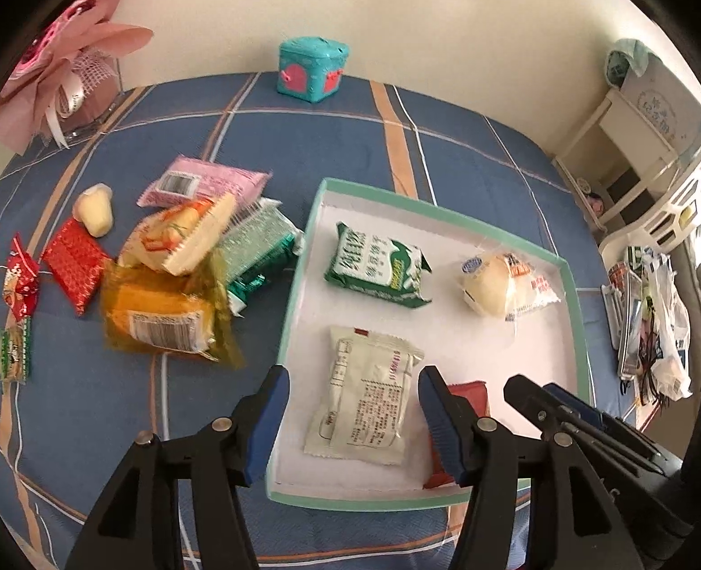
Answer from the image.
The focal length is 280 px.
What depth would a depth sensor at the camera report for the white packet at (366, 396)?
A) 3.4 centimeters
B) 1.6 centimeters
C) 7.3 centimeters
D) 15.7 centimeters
D)
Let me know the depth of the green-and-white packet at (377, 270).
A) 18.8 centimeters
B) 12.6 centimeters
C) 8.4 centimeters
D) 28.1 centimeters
A)
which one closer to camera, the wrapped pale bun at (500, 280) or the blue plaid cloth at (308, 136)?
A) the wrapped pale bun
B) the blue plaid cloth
A)
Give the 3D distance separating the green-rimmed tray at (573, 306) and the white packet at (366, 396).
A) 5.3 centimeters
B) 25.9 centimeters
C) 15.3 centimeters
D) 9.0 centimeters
B)
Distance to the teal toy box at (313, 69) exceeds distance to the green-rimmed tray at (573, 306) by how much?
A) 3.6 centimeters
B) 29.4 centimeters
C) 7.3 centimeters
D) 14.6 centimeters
A)
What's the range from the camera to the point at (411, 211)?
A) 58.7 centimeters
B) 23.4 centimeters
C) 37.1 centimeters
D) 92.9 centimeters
B)
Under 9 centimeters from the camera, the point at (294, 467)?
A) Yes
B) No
B)
